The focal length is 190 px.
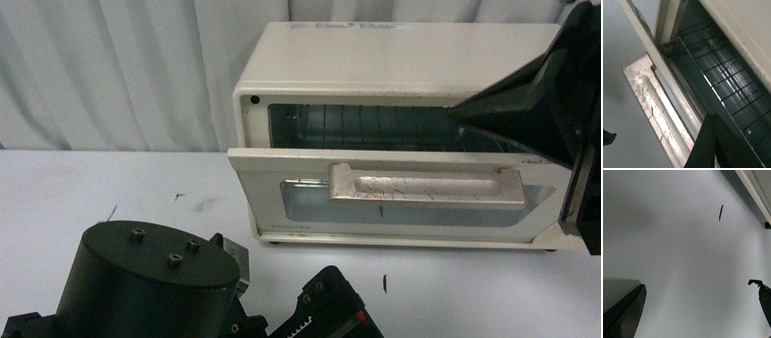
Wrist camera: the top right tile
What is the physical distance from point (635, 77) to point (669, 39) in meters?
0.136

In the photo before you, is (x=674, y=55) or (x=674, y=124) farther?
(x=674, y=55)

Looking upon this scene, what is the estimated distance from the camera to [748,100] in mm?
329

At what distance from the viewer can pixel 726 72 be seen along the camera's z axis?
344mm

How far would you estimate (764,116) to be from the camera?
32.2cm

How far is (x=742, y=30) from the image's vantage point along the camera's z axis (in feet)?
0.512

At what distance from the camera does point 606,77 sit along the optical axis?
0.325 meters

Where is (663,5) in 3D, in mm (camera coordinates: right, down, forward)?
(-30, -100, 234)

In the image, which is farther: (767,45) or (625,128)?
(625,128)

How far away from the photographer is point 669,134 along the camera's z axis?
14.4cm

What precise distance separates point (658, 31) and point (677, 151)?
188 mm

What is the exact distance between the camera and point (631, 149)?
28.8 cm

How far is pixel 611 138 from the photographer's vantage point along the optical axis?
212mm

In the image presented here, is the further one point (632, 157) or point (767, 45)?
point (632, 157)

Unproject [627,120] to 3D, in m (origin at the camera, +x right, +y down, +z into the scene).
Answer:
(-0.095, 0.059, 0.302)

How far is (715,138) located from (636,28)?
0.113 metres

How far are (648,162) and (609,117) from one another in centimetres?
9.3

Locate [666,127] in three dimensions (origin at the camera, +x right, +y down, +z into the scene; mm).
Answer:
(-16, 34, 146)

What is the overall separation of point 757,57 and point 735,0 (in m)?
0.063

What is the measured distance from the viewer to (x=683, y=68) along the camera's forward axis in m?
0.321

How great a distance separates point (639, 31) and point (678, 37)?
13.1 centimetres
